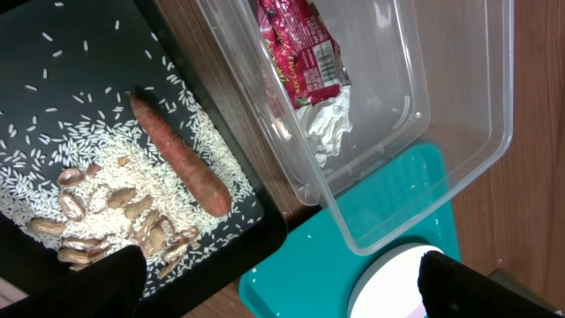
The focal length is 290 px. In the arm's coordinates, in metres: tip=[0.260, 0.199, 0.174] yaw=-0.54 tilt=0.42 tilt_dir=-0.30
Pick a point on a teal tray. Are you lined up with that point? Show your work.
Teal tray: at (298, 285)
Spot straight below the gripper: (201, 130)
Offset right in the picture ≈ 0.102 m
Offset up in the picture ≈ -0.214 m
Picture right, in the arm's axes = (cos(yaw), sin(yaw)) = (cos(-0.54), sin(-0.54)) = (0.858, -0.514)
Picture up, in the arm's axes = (-sin(yaw), cos(yaw)) = (0.514, 0.858)
Move = offset right × picture right + offset up × picture up = 0.102 × (0.858, -0.514) + (-0.214) × (0.514, 0.858) = (-0.022, -0.236) m
Goal = tip + move = (0.260, 0.199) + (-0.022, -0.236) = (0.238, -0.037) m
Length of the move = √((-0.022)² + (-0.236)²) = 0.237 m
Lined up (within 0.02 m)? 0.237 ≥ 0.02, so no
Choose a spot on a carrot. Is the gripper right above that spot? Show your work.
Carrot: at (203, 182)
Spot straight below the gripper: (201, 130)
Offset right in the picture ≈ -0.005 m
Offset up in the picture ≈ -0.039 m
Picture right, in the arm's axes = (cos(yaw), sin(yaw)) = (cos(-0.54), sin(-0.54)) = (0.858, -0.514)
Picture up, in the arm's axes = (-sin(yaw), cos(yaw)) = (0.514, 0.858)
Move = offset right × picture right + offset up × picture up = -0.005 × (0.858, -0.514) + (-0.039) × (0.514, 0.858) = (-0.024, -0.031) m
Goal = tip + move = (0.260, 0.199) + (-0.024, -0.031) = (0.236, 0.168) m
Length of the move = √((-0.024)² + (-0.031)²) = 0.039 m
Lined up (within 0.02 m)? 0.039 ≥ 0.02, so no
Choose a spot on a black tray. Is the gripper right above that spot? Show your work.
Black tray: at (28, 259)
Spot straight below the gripper: (201, 130)
Offset right in the picture ≈ -0.143 m
Offset up in the picture ≈ -0.090 m
Picture right, in the arm's axes = (cos(yaw), sin(yaw)) = (cos(-0.54), sin(-0.54)) = (0.858, -0.514)
Picture up, in the arm's axes = (-sin(yaw), cos(yaw)) = (0.514, 0.858)
Move = offset right × picture right + offset up × picture up = -0.143 × (0.858, -0.514) + (-0.090) × (0.514, 0.858) = (-0.169, -0.004) m
Goal = tip + move = (0.260, 0.199) + (-0.169, -0.004) = (0.091, 0.195) m
Length of the move = √((-0.169)² + (-0.004)²) = 0.169 m
Lined up (within 0.02 m)? 0.169 ≥ 0.02, so no
